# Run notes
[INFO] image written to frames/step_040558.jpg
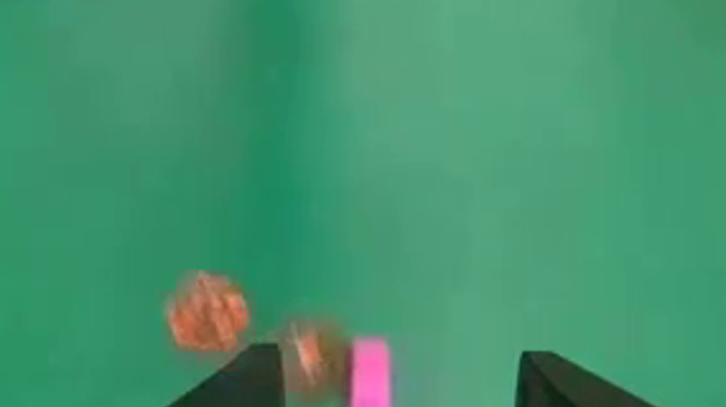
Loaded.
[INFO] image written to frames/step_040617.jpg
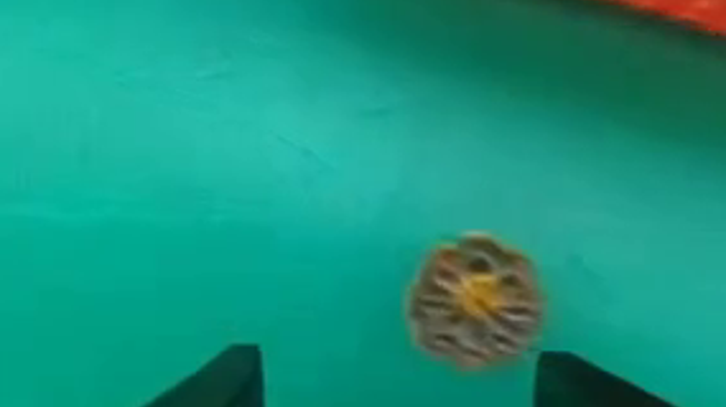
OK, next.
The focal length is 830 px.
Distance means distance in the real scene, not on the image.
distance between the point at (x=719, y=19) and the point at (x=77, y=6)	4.6 inches.
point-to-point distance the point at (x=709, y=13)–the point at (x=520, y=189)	1.7 inches.
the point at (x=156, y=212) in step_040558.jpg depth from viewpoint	10.9 inches.
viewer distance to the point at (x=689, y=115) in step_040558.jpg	12.9 inches.
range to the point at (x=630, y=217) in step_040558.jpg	11.6 inches.
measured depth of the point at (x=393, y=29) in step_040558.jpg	13.4 inches.
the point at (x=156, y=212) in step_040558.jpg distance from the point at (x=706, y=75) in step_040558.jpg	8.9 inches.
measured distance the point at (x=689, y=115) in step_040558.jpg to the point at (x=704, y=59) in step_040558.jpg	1.4 inches.
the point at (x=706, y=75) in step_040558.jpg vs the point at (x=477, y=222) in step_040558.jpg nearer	The point at (x=477, y=222) in step_040558.jpg.
